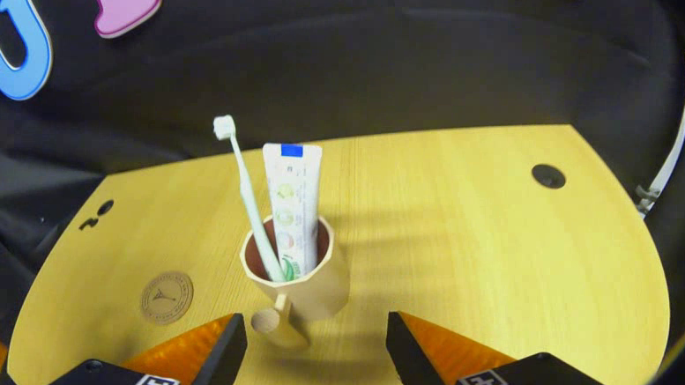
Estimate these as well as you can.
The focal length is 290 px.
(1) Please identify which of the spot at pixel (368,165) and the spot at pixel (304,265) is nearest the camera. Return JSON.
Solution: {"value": "spot at pixel (304,265)"}
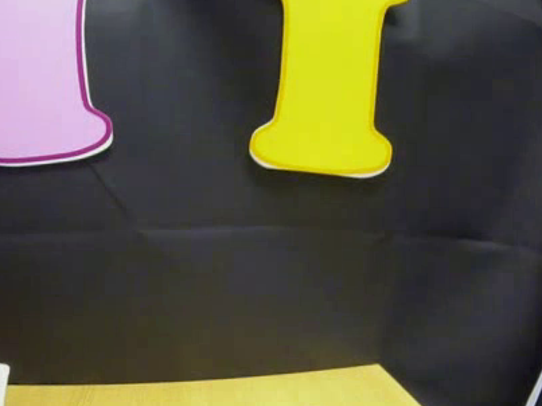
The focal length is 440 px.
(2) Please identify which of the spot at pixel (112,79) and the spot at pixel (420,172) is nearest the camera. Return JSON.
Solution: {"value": "spot at pixel (112,79)"}
